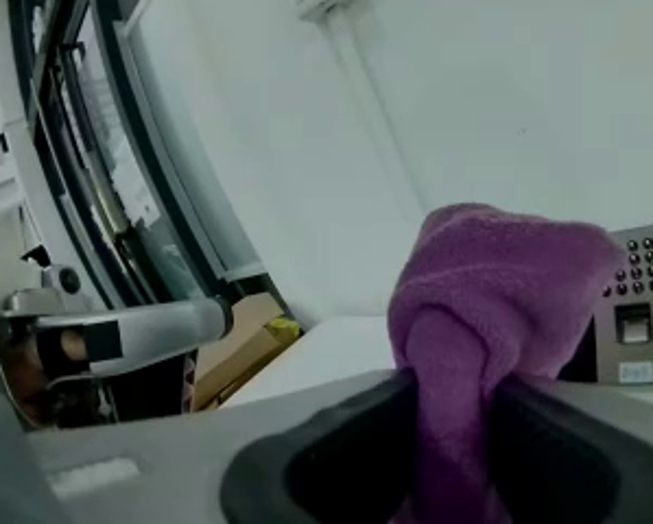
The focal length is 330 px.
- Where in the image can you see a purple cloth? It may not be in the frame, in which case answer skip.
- (x=477, y=315)
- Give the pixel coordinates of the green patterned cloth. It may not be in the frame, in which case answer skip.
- skip
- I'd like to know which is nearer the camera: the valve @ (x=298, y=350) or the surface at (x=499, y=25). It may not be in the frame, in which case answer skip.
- skip
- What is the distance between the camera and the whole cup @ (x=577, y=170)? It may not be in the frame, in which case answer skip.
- skip
